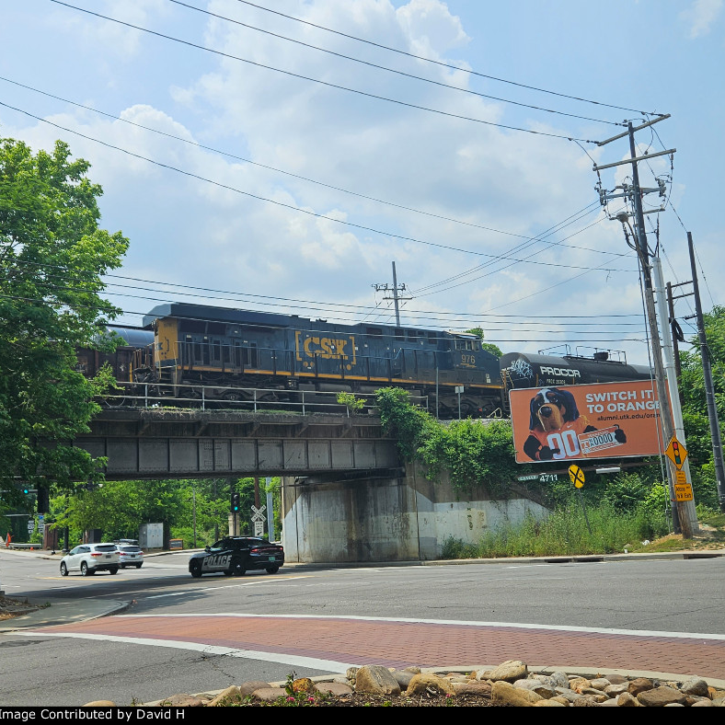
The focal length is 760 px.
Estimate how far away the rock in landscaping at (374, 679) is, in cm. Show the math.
Opposite edges: (355, 681), (400, 686)
Physical size ≈ 36.6 cm
Apparent size = √((400 − 355)² + (686 − 681)²) = 45 px
Distance = focal length × physical size ÷ apparent size = 760 × 36.6 ÷ 45 = 618.1 cm
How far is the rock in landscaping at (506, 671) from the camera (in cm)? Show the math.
Opposite edges: (481, 675), (527, 675)
Physical size ≈ 38.4 cm
Apparent size = 527 − 481 = 46 px
Distance = focal length × physical size ÷ apparent size = 760 × 38.4 ÷ 46 = 634.4 cm
